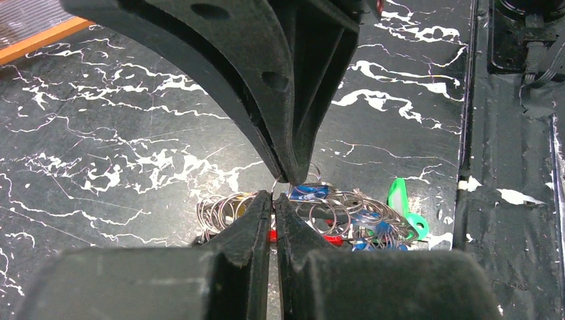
How far back from the lens is the spot at pixel (142, 130) (centimetres)? Roughly is fine. Answer in JSON.
=> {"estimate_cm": 32}
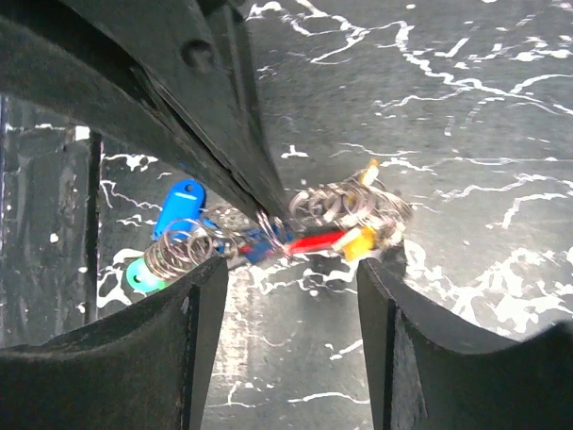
How far back from the lens is the spot at pixel (520, 104) (centimetres)? Roughly is fine. Answer in JSON.
=> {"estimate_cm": 25}
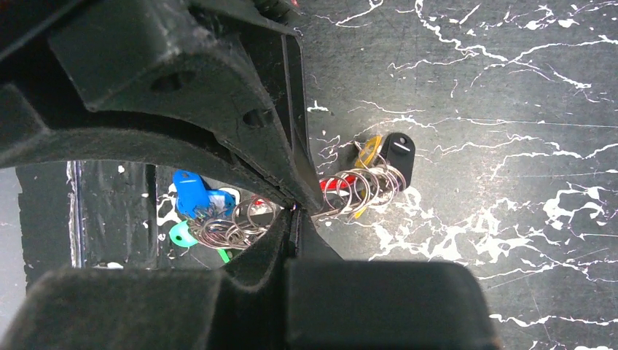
How far back from the lens is the spot at pixel (291, 243) (centimetres)? Roughly is fine. Answer in JSON.
=> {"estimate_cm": 10}
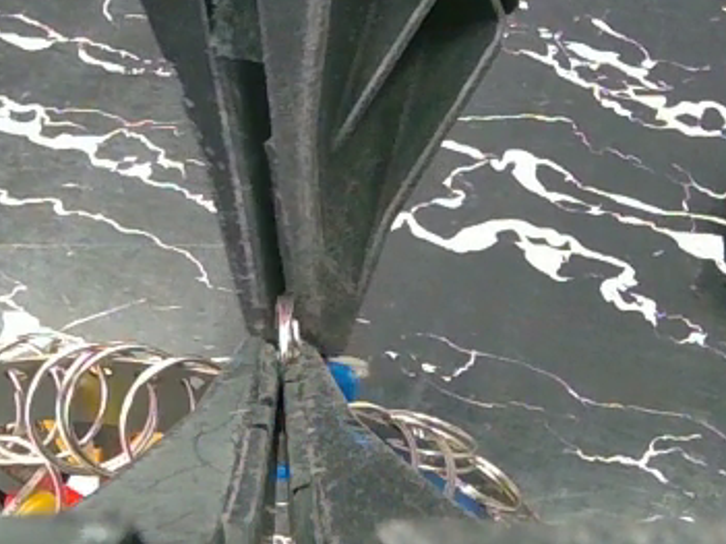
How far back from the lens is the spot at pixel (212, 218) (centimetres)? Roughly is fine. Answer in JSON.
=> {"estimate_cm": 35}
